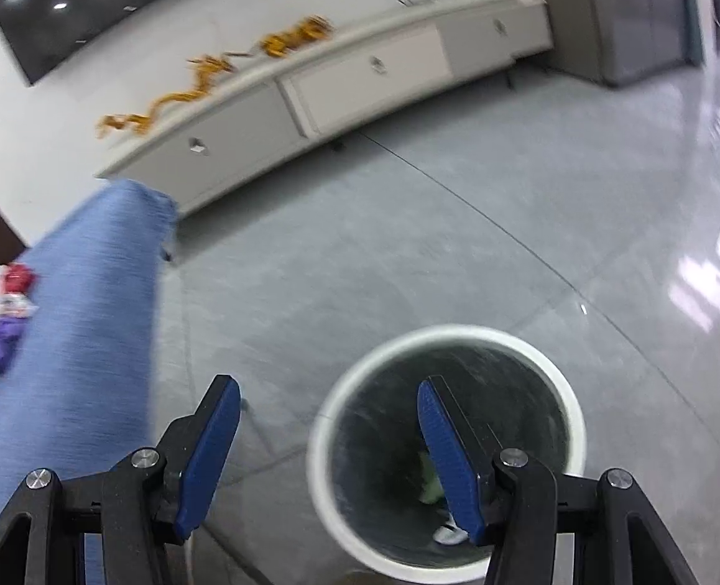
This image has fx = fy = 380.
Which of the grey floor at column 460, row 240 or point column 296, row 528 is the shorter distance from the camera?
The nearer one is point column 296, row 528.

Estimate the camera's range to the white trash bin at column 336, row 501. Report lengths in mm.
It's roughly 310 mm from the lens.

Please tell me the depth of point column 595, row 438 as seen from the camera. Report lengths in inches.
About 19.1 in.

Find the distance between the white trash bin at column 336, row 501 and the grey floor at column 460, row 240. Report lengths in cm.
About 68.5 cm apart.

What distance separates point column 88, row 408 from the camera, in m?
I'd estimate 0.186 m.

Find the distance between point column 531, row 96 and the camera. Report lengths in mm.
Close to 1269 mm.

